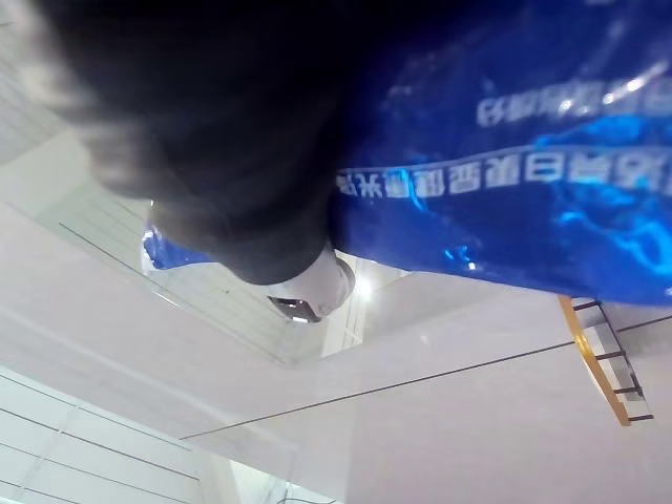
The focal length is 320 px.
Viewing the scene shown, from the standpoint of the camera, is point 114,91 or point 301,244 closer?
point 114,91

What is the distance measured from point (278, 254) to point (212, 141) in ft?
0.152

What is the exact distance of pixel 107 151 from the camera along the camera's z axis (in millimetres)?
71

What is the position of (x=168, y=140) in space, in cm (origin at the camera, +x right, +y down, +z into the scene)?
(-3.3, -2.6, 6.6)

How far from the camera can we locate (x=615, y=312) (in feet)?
1.651

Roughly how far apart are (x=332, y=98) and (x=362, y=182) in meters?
0.033

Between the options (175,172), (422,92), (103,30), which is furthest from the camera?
(422,92)

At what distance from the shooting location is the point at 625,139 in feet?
0.311

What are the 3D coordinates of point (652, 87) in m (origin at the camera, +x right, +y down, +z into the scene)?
(0.085, -0.046, 0.080)

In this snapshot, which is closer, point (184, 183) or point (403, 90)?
point (184, 183)

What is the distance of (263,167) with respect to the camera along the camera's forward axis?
0.077 metres

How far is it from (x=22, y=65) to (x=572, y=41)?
0.110 metres

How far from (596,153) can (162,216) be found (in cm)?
13.6

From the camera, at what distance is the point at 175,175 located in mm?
74

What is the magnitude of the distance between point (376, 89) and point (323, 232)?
2.45 inches

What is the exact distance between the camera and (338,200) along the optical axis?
13.9 centimetres

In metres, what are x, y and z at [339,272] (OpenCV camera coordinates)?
(0.006, 0.005, 0.163)

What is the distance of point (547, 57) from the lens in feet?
0.243

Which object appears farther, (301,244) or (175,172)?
(301,244)

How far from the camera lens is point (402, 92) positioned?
0.102 m

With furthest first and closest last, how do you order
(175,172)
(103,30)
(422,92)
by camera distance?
(422,92), (175,172), (103,30)

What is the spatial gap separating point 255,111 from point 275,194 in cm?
2.9

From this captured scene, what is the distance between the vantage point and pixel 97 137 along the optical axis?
0.222ft
